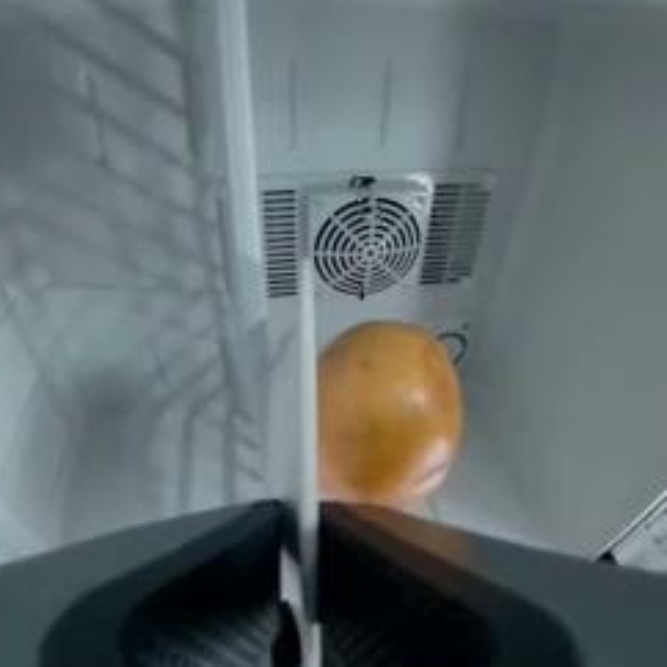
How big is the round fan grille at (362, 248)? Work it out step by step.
True size ≈ 8.2 cm
Edge pixels: (315, 248), (420, 248)
Size in pixels = 420 - 315 = 105 px
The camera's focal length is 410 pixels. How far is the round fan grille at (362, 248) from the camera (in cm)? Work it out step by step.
Distance from the camera = focal length · true size / size in pixels = 410 · 8.2 / 105 = 32.0 cm
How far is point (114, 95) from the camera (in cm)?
21.6
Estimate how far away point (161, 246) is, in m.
0.280
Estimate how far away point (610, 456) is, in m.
0.241
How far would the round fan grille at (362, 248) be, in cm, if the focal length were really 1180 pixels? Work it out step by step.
Distance from the camera = focal length · true size / size in pixels = 1180 · 8.2 / 105 = 92.2 cm
